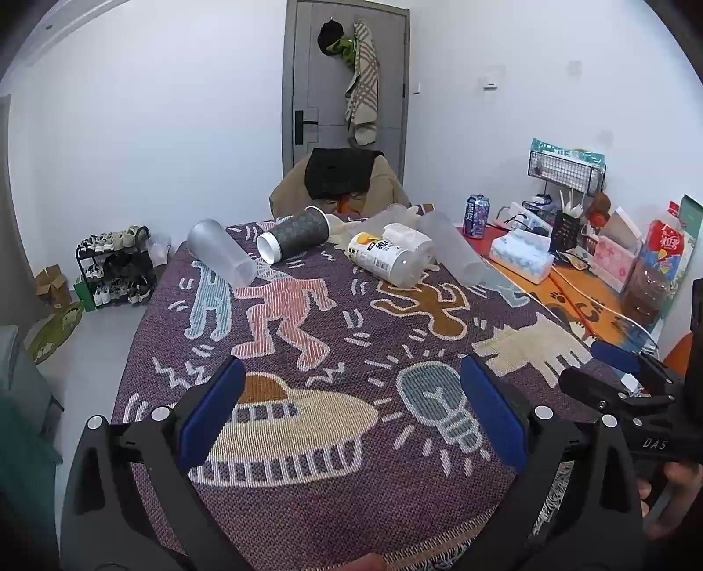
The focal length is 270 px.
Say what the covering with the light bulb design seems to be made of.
Woven fabric
How big is the dark patterned paper cup at [295, 240] along its longest side? Reply in plain English.
It's about 153mm long.
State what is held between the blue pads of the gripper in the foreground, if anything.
Nothing
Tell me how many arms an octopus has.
An octopus has eight arms.
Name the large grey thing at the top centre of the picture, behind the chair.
A door
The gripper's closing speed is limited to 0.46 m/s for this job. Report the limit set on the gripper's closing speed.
The closing speed is limited to 0.46 m/s.
